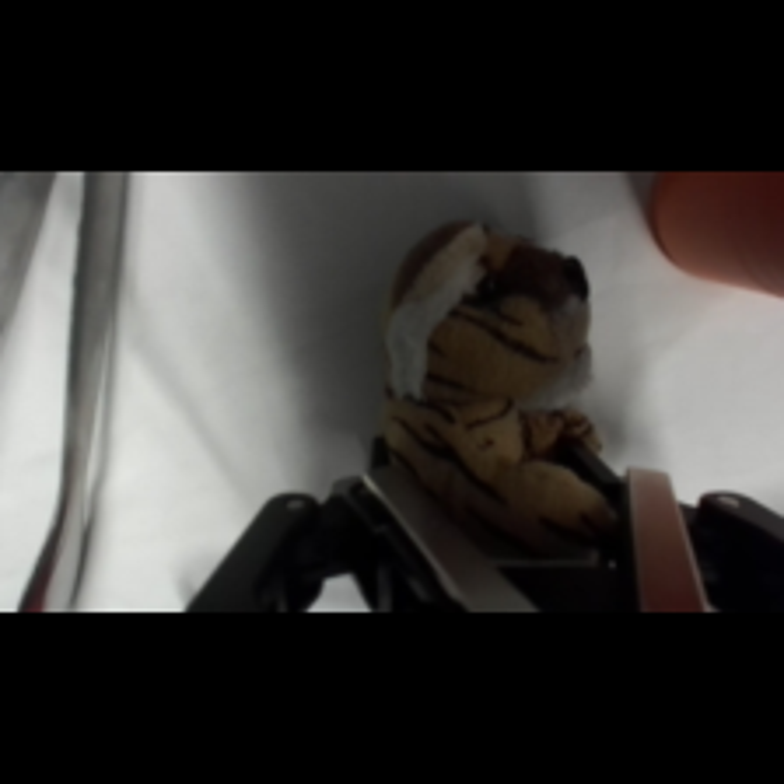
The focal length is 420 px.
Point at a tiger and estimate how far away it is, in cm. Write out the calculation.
Position in the image: (484, 330)
Edge pixels: (473, 224), (506, 533)
Apparent span = √((506 − 473)² + (533 − 224)²) = 311 px
Real span ≈ 7.9 cm
Depth = focal length × real span ÷ apparent span = 420 × 7.9 ÷ 311 = 10.7 cm
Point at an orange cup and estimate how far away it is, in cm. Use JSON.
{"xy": [726, 225], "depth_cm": 11.4}
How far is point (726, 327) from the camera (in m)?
0.157
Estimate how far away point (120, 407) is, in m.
0.166
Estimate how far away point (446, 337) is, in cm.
10.6
